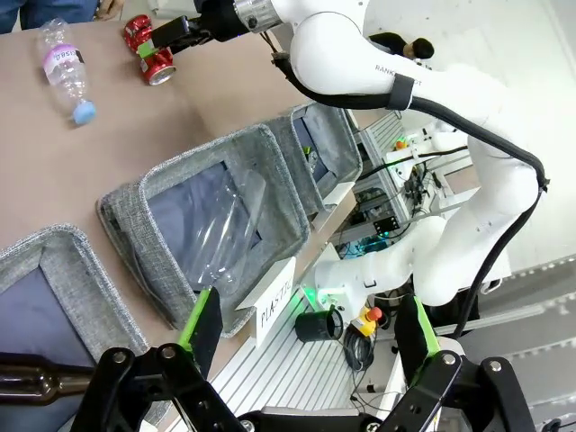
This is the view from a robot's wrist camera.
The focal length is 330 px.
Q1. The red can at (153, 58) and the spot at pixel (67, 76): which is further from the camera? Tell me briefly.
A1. The more distant is the red can at (153, 58).

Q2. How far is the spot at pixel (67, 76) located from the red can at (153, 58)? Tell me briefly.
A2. Around 16.4 cm.

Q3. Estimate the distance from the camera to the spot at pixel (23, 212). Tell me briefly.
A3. Close to 29.6 cm.

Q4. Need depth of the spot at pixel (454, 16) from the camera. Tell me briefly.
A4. Around 220.6 cm.

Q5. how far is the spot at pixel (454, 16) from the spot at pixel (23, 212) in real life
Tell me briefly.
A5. They're about 316.2 cm apart.

